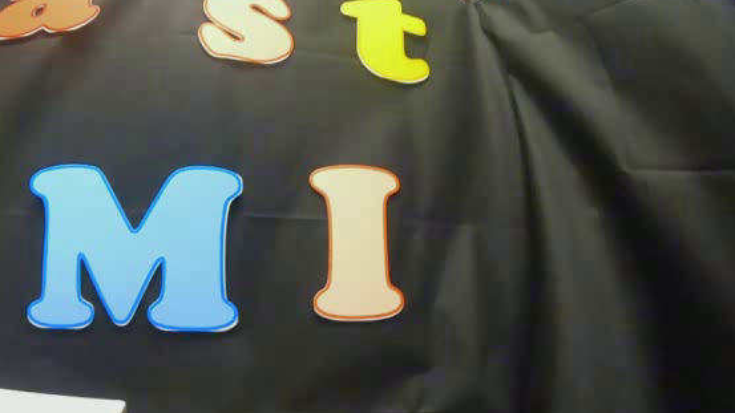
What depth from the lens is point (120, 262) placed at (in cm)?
56.3

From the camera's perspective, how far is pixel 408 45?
0.905 meters

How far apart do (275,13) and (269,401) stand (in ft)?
2.740

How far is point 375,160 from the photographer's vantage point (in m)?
0.790

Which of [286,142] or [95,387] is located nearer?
[95,387]

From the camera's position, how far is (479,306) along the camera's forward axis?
79.3cm

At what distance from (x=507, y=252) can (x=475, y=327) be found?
177 millimetres

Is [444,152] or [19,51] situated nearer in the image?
[19,51]

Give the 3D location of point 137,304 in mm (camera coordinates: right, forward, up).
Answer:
(-346, 560, -164)

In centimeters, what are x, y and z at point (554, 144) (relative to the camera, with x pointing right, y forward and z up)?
(40.7, 83.3, 16.7)

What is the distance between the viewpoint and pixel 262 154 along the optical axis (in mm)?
700

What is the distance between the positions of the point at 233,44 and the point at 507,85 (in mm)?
604

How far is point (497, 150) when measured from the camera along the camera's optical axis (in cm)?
88.5

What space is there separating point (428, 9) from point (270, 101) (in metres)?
0.556

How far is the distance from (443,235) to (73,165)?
0.665 meters

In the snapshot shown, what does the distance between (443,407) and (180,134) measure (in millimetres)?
732

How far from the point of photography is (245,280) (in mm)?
643

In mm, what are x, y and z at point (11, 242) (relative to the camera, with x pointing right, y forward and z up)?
(-535, 485, -35)

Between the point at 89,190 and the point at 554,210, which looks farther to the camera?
the point at 554,210

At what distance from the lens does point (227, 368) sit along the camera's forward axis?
23.58 inches

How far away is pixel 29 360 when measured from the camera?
1.503 feet
